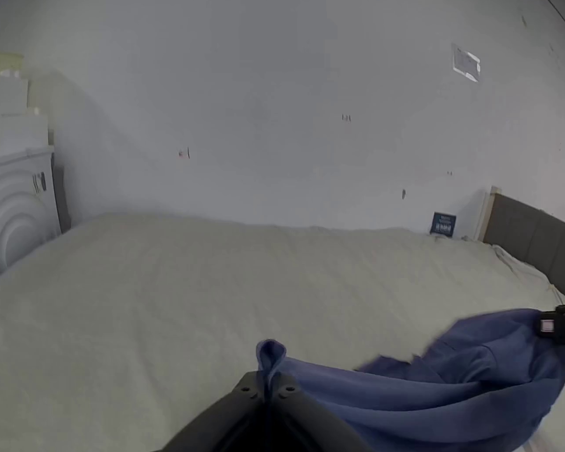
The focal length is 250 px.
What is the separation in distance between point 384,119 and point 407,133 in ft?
0.447

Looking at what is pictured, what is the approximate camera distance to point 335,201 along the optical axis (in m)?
1.066

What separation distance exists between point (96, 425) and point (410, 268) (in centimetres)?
80.9

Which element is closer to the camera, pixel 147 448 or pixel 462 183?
pixel 147 448

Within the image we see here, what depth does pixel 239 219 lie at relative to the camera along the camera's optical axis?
103.9cm

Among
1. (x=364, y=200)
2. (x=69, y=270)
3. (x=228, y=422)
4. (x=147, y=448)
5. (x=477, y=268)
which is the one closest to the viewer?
(x=228, y=422)

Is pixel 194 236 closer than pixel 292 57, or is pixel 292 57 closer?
pixel 194 236

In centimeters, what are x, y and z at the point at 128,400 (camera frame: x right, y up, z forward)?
(-19.1, -20.9, 21.3)

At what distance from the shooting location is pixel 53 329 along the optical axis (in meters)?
0.280

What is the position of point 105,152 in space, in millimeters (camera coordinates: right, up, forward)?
(-748, 347, 875)

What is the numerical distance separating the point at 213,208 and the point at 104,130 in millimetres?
609

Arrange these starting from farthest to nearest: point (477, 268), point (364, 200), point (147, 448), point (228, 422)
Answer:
point (364, 200), point (477, 268), point (147, 448), point (228, 422)

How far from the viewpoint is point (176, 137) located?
35.79 inches

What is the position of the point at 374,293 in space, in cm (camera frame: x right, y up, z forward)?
(21.5, -15.0, 53.6)

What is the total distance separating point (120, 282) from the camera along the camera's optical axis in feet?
1.488

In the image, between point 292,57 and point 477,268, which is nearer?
point 477,268

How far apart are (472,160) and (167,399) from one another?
1.572m

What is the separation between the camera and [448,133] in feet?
3.385

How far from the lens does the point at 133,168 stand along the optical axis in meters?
0.916

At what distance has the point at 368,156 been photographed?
102.8 centimetres

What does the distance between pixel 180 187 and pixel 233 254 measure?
1.603 ft

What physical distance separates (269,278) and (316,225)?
574mm

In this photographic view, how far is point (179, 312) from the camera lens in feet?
1.297
